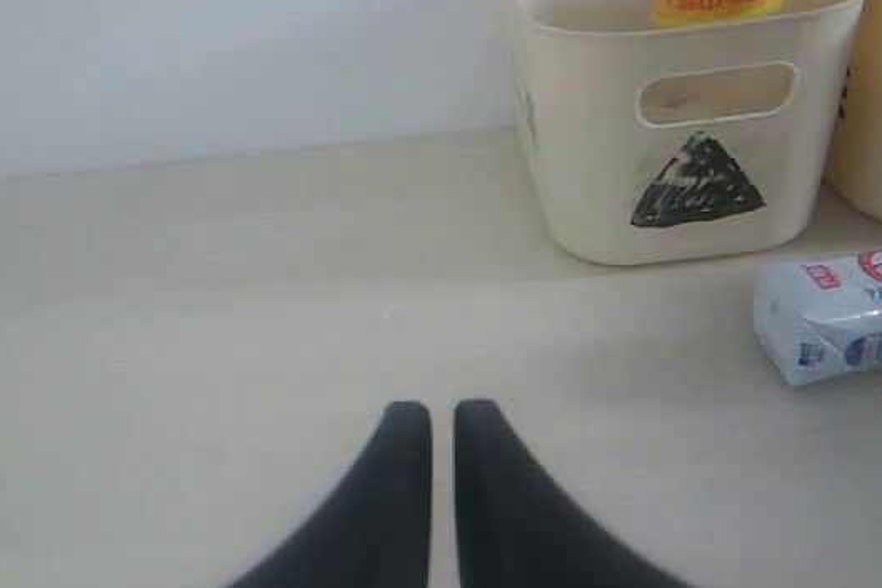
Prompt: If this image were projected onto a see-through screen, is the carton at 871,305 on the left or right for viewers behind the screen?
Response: left

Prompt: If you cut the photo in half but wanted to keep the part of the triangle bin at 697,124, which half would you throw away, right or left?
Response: left

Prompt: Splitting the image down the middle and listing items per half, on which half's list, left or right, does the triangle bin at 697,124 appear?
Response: right

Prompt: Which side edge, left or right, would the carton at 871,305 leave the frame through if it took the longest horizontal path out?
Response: left

